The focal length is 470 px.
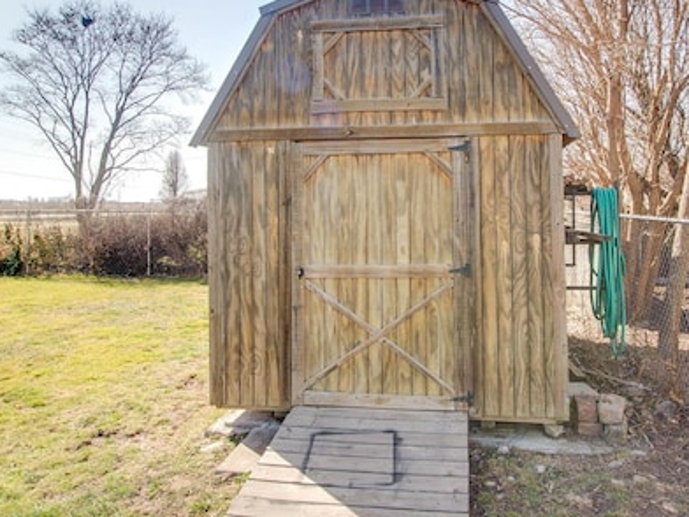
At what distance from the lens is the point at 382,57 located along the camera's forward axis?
3682mm

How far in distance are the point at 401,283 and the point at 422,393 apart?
0.88m

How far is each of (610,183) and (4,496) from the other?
710 centimetres

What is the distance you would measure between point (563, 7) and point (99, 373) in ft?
23.5

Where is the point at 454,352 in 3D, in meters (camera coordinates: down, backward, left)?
(0.73, -3.75, -0.89)

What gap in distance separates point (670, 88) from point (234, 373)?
613 cm

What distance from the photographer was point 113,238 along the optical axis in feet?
41.4

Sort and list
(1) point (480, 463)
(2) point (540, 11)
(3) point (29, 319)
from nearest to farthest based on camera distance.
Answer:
(1) point (480, 463), (2) point (540, 11), (3) point (29, 319)

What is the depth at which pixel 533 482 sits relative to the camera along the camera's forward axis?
3.19 meters

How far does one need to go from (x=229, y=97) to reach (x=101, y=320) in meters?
5.64

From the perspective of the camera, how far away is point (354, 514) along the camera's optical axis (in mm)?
2782

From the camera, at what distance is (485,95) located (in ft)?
11.6

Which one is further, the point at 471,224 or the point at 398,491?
the point at 471,224

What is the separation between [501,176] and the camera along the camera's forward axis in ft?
11.7

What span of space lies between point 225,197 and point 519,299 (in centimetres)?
254

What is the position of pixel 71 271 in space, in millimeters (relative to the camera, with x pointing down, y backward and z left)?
(255, -12987, 7031)

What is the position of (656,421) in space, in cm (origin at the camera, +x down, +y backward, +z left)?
(135, -387, -263)

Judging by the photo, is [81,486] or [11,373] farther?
[11,373]

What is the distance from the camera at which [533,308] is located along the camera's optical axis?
3595mm

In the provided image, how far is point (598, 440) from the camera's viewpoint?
3.64 meters

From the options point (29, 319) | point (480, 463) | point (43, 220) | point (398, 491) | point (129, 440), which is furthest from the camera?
point (43, 220)

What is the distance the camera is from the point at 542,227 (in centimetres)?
353

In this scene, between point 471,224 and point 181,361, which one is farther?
point 181,361
